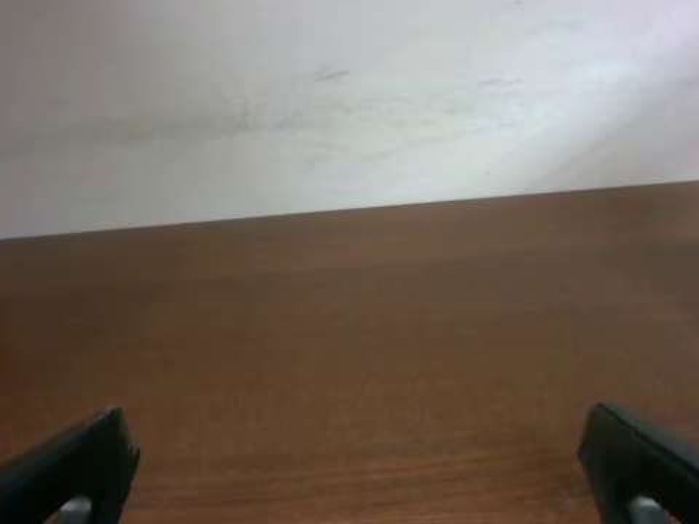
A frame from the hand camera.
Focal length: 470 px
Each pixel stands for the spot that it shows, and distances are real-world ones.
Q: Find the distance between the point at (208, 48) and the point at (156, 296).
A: 28.7 centimeters
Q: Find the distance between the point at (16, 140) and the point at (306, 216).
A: 37.7 centimeters
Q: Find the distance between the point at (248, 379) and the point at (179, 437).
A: 6.4 centimeters
